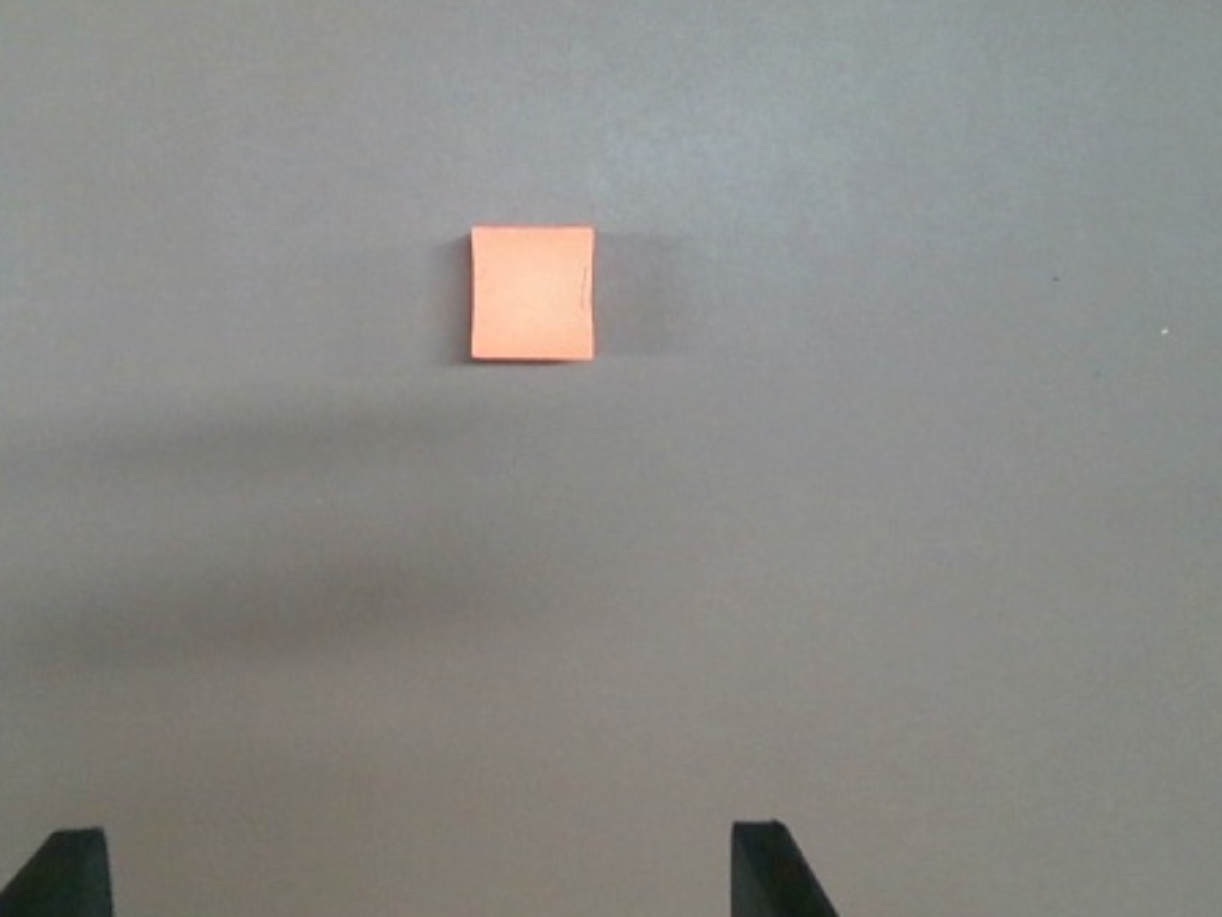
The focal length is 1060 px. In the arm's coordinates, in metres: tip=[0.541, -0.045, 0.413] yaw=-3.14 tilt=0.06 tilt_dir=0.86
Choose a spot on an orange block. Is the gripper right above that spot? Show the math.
Orange block: pixel (530, 268)
Spot straight below the gripper: (495, 443)
Offset right in the picture ~ 0.019 m
Offset up in the picture ~ 0.093 m
Picture right, in the arm's axes = (cos(yaw), sin(yaw)) = (cos(-3.14), sin(-3.14)) = (-1.000, -0.002)
Picture up, in the arm's axes = (-sin(yaw), cos(yaw)) = (0.002, -1.000)
Move = offset right * picture right + offset up * picture up = 0.019 * (-1.000, -0.002) + 0.093 * (0.002, -1.000) = (-0.019, -0.093) m
Target = tip + move = (0.541, -0.045) + (-0.019, -0.093) = (0.522, -0.138) m
Length of the move = sqrt((-0.019)**2 + (-0.093)**2) = 0.095 m
Lined up (within 0.02 m)? 0.095 >= 0.02, so no
